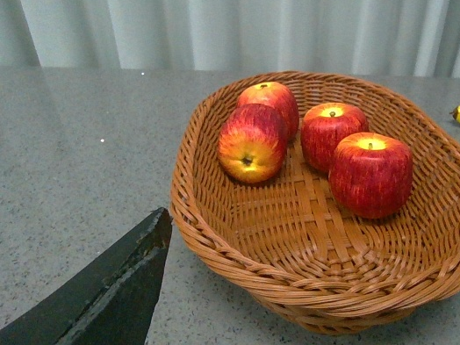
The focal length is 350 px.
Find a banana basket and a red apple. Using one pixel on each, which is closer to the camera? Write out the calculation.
Banana basket: at (338, 272), depth ≈ 25.4 cm
Red apple: at (255, 134), depth ≈ 31.0 cm
Compare the depths: 25.4 < 31.0
Answer: banana basket
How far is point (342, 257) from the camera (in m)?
0.27
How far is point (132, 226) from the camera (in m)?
0.31
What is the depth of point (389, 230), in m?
0.29
